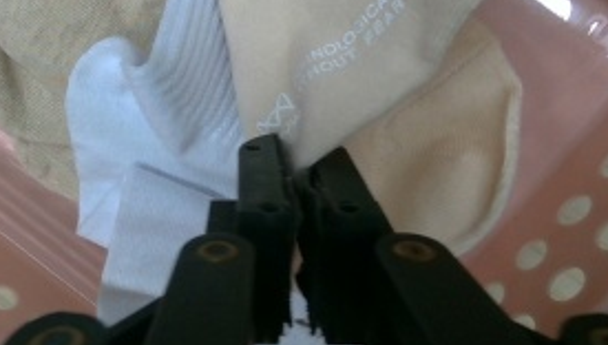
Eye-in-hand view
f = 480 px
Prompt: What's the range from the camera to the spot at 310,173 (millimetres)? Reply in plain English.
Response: Seen from the camera, the spot at 310,173 lies at a depth of 95 millimetres.

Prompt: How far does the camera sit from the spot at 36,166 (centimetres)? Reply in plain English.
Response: The spot at 36,166 lies at roughly 13.9 centimetres from the camera.

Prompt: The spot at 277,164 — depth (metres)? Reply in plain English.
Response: The spot at 277,164 appears at a camera distance of 0.092 metres.

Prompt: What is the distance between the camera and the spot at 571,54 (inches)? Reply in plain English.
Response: The depth of the spot at 571,54 is 5.6 inches.

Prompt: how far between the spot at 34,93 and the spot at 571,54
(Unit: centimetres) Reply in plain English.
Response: Straight-line distance, the spot at 34,93 to the spot at 571,54: 15.1 centimetres.

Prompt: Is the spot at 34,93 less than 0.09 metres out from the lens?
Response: No

